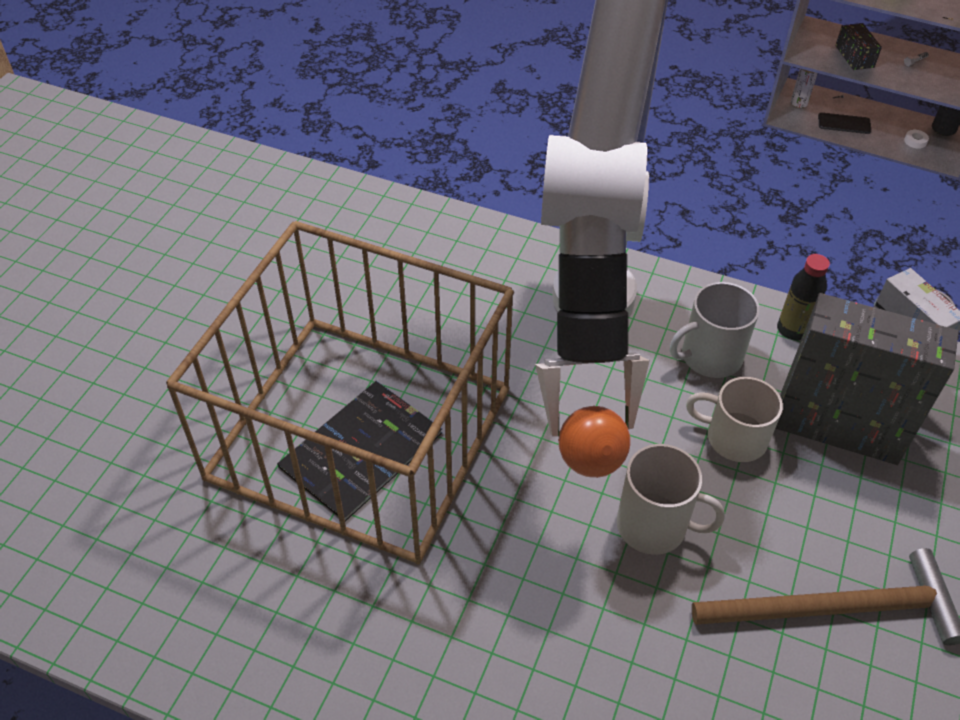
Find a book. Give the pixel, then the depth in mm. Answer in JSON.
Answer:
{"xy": [367, 430], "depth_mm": 1327}

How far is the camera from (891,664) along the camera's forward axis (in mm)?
1140

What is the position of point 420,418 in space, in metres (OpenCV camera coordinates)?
(-0.079, 0.077, 1.340)

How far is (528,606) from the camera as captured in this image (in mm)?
1182

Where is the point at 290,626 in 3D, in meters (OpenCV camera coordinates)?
(-0.218, 0.306, 1.164)

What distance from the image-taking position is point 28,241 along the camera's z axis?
1561mm

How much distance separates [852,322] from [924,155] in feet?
6.708

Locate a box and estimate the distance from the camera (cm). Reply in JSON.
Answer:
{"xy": [865, 378], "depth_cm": 121.8}

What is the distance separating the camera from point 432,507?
3.929 feet

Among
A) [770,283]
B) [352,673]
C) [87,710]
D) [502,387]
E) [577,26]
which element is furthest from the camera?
[577,26]

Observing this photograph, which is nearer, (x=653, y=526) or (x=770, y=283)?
(x=653, y=526)

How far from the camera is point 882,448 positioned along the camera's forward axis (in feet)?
4.254

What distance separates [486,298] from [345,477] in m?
0.366

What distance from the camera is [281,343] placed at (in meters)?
1.434

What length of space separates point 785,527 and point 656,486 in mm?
166

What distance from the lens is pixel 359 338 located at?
1.427 m

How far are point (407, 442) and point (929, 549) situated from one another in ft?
2.131

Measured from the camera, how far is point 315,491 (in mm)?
1268

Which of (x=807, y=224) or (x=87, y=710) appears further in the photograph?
(x=807, y=224)
